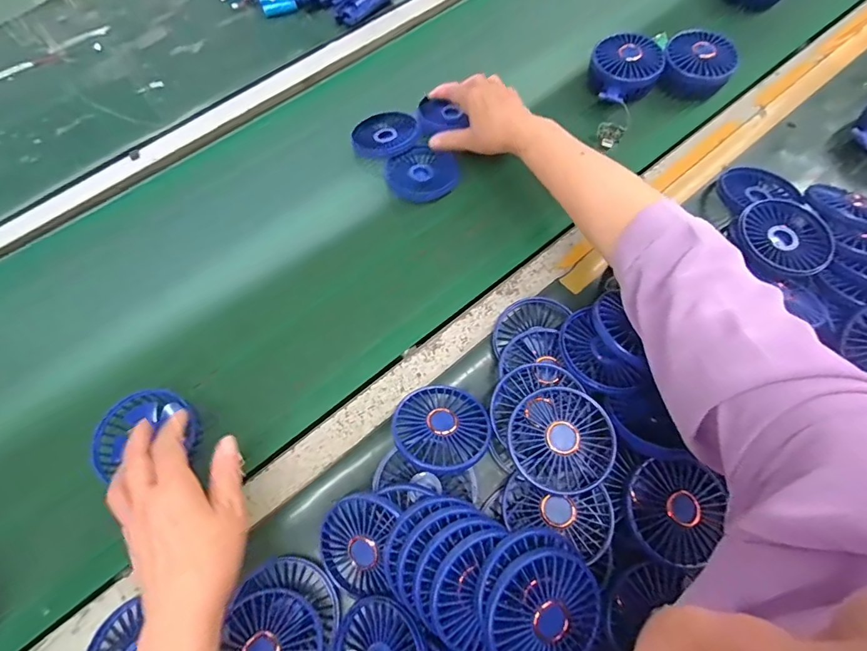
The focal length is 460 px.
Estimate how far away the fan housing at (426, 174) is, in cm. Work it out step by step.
Opposite edges: (384, 174), (460, 174)
True span: about 9.5 cm
Span in the image = 460 - 384 = 76 px
Distance from the camera = focal length * true span / span in the image = 460 * 9.5 / 76 = 57.5 cm
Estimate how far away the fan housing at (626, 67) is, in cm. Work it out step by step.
Opposite edges: (588, 67), (664, 66)
True span: about 9.8 cm
Span in the image = sqrt((664 - 588)^2 + (67 - 66)^2) = 76 px
Distance from the camera = focal length * true span / span in the image = 460 * 9.8 / 76 = 59.3 cm
